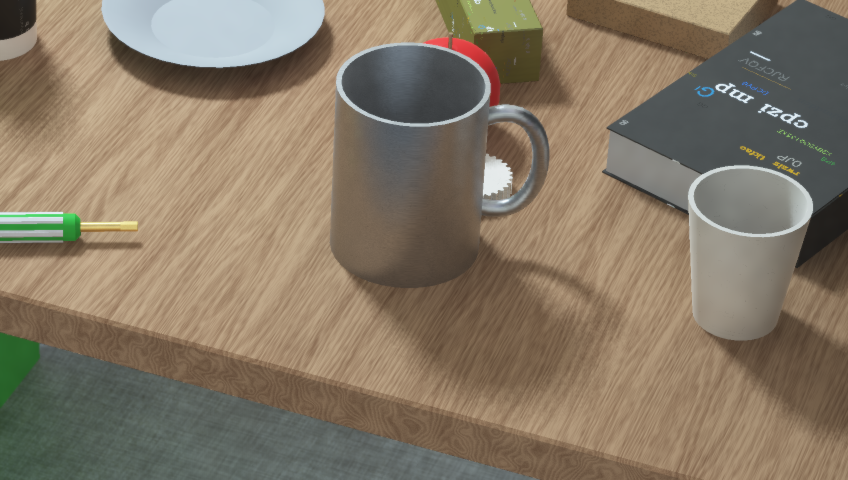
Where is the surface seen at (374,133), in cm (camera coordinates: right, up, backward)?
(-2.7, 5.8, -168.2)

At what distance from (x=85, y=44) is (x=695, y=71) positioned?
0.383 metres

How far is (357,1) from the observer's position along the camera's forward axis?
1.987 meters

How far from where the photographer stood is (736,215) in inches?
67.92

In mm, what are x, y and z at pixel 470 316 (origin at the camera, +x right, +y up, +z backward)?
(26, -43, -1718)

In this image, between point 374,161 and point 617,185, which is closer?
point 374,161

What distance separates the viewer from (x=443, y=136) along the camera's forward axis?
5.513 ft

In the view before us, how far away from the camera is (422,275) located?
173.3 cm

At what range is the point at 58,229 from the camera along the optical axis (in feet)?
5.727

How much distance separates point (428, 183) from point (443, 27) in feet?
0.953

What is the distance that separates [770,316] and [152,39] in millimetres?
455

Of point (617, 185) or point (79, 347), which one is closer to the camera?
point (79, 347)

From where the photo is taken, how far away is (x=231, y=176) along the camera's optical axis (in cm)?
181.8

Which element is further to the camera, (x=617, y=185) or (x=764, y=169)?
(x=617, y=185)

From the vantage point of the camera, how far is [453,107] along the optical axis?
1.755 meters

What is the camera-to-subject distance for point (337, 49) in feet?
6.361

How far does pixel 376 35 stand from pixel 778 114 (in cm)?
27.4

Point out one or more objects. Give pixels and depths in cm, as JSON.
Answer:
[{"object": "cup", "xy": [744, 247], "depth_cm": 166.4}]
